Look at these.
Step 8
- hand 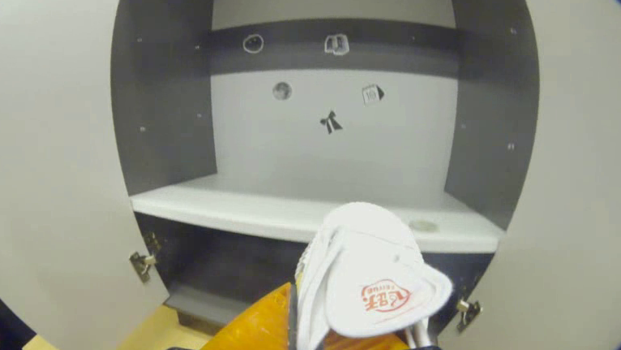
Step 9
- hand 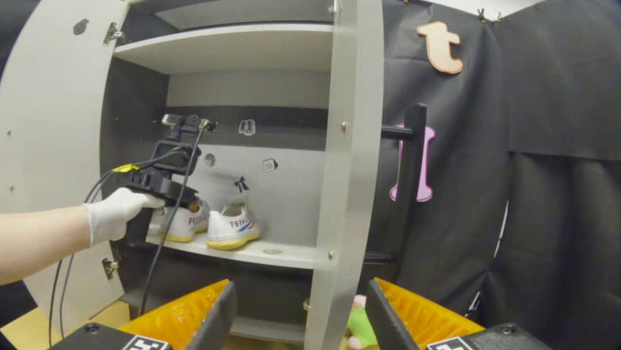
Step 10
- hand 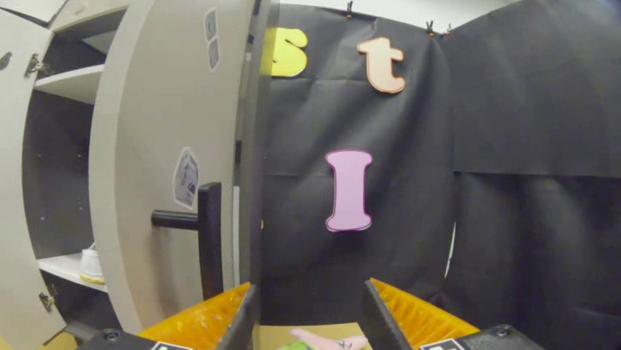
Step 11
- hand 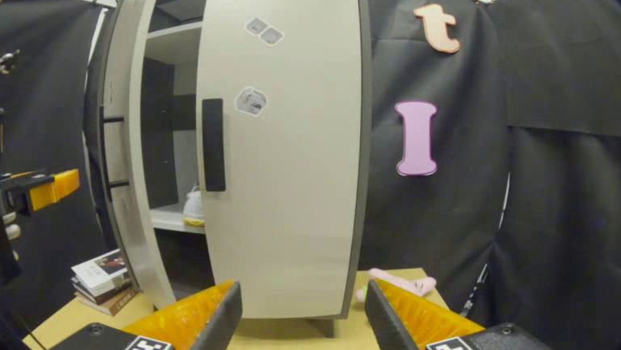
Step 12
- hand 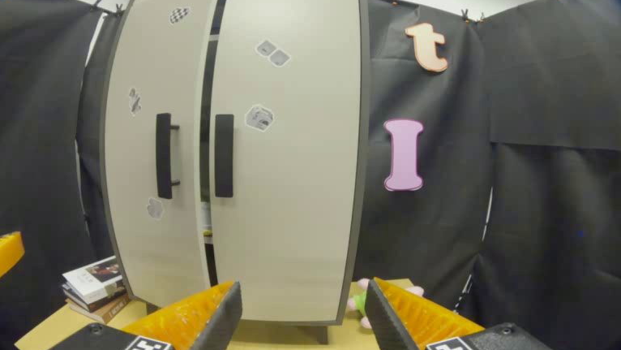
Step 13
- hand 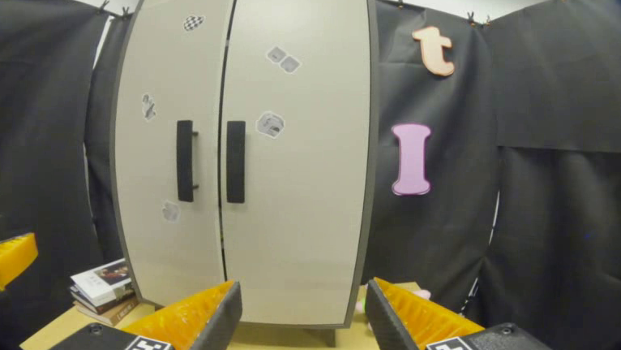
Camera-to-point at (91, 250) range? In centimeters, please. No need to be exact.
About 88 cm.
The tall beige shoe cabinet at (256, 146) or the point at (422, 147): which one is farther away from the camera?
The point at (422, 147).
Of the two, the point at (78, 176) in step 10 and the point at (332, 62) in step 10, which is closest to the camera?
The point at (78, 176) in step 10.
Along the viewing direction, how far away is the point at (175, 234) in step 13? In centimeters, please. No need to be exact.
About 43 cm.
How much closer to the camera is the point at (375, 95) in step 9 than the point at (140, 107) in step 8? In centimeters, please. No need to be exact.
17 cm.
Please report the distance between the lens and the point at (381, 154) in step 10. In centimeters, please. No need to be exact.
About 89 cm.
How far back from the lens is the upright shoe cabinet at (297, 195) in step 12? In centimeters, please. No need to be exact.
About 42 cm.
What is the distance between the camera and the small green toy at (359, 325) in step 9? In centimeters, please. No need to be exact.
About 60 cm.
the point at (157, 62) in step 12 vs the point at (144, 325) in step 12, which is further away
The point at (157, 62) in step 12.
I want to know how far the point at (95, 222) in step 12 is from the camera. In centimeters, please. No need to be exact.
About 91 cm.
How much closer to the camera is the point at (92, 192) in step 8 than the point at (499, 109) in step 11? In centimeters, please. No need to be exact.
59 cm.
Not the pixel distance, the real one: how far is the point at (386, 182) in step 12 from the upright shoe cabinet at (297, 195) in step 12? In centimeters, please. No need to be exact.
About 65 cm.
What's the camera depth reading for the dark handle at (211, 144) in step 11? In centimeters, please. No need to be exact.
About 34 cm.
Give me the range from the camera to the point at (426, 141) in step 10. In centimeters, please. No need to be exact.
About 89 cm.
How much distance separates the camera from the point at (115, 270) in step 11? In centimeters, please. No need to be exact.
About 55 cm.
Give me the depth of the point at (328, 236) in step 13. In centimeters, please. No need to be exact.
About 44 cm.
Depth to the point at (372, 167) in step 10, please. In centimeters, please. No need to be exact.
About 89 cm.
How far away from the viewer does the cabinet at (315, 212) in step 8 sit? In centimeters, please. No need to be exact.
About 32 cm.
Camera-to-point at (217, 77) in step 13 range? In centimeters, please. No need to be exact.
About 38 cm.
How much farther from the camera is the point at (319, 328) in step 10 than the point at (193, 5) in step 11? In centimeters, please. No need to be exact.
32 cm.
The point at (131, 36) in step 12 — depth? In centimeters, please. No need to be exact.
About 34 cm.
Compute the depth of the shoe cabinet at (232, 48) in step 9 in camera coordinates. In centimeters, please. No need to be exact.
About 46 cm.
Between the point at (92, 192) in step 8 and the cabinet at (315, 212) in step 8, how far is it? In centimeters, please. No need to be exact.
About 28 cm.
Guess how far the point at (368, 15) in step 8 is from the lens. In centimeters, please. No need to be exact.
About 39 cm.
